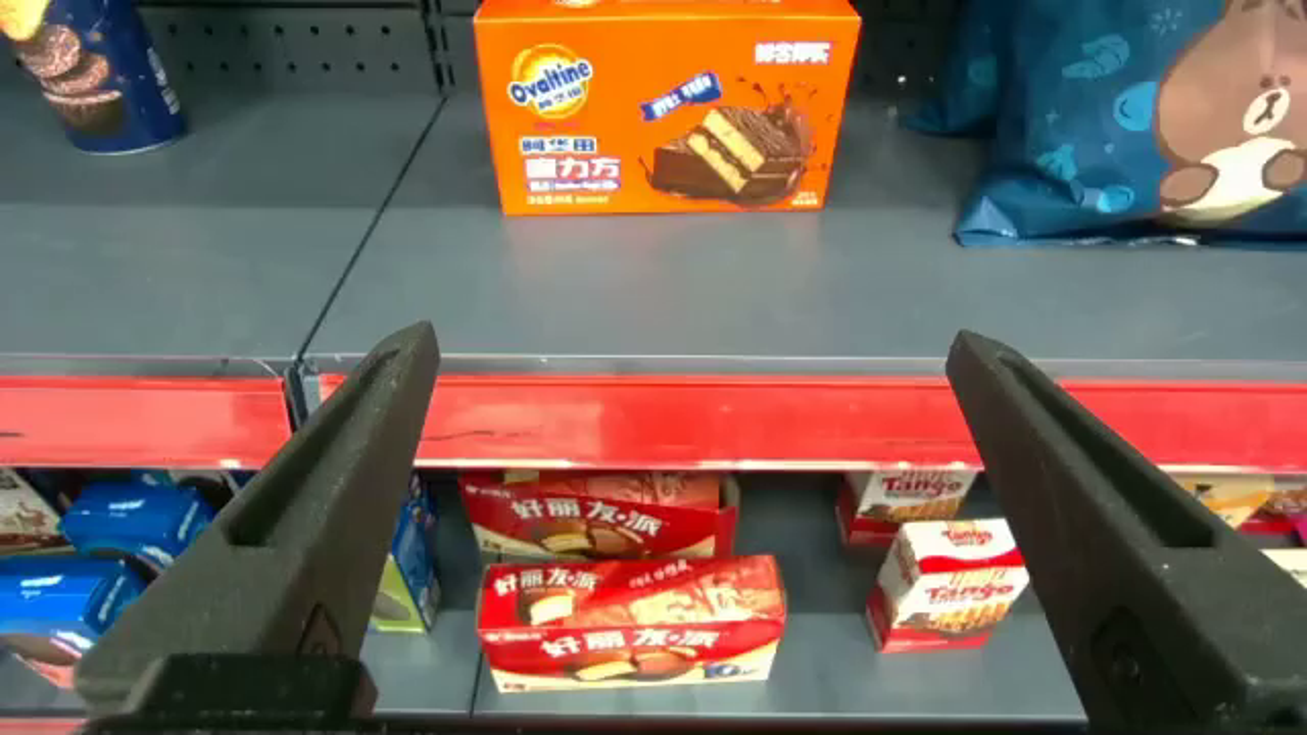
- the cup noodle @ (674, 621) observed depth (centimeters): 50.0
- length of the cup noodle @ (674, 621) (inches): 9.0
